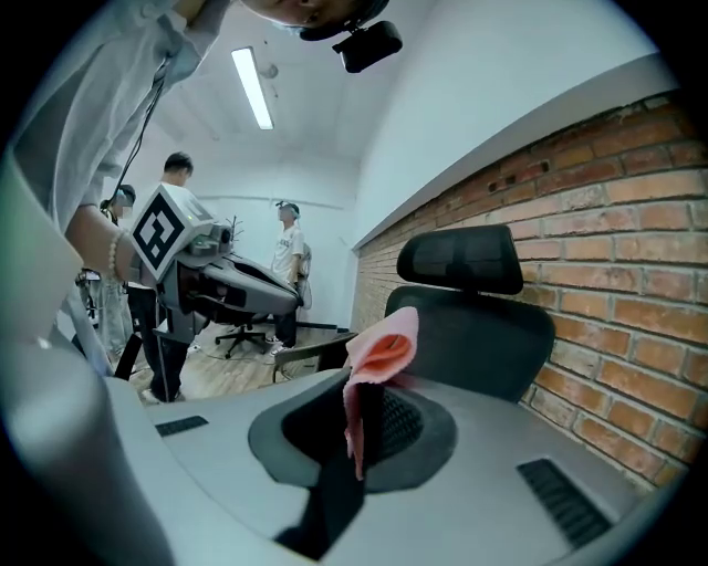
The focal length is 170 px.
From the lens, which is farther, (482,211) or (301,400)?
(482,211)

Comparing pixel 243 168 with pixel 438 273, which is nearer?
pixel 438 273

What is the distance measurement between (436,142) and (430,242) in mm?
467

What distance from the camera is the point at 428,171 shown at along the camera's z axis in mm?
607

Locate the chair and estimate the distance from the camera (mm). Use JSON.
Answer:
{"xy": [476, 315], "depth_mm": 409}

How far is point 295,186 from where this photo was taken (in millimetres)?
2597

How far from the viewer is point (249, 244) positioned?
2.486 metres

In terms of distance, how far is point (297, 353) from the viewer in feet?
2.622

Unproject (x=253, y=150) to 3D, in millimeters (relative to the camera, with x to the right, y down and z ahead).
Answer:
(-1973, -2492, 2407)

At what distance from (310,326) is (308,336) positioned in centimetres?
35.9

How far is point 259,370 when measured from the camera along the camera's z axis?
1.343 metres

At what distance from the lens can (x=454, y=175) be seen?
518 mm

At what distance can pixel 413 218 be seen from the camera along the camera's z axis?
103.9 centimetres

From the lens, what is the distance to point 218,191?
2.323 m

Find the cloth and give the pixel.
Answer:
(375, 359)

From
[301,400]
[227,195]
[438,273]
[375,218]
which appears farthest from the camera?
[227,195]

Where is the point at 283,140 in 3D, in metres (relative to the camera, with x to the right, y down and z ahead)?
(-1.339, -2.556, 2.369)

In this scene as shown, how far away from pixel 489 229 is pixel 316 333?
8.170 feet

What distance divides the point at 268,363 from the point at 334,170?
3.136 metres
